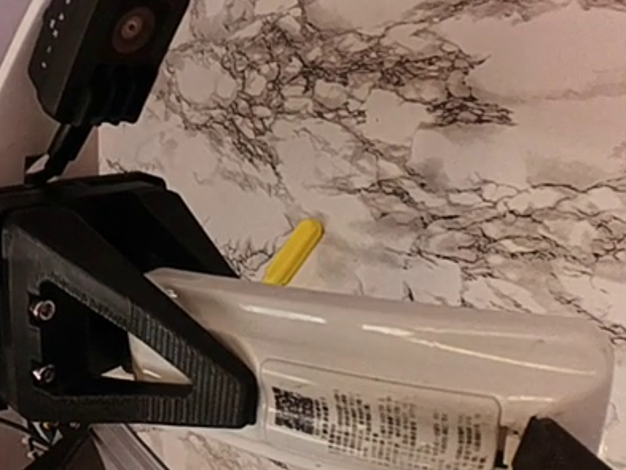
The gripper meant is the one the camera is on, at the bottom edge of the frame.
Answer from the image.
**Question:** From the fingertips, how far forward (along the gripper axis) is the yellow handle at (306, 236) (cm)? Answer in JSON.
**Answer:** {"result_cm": 29.7}

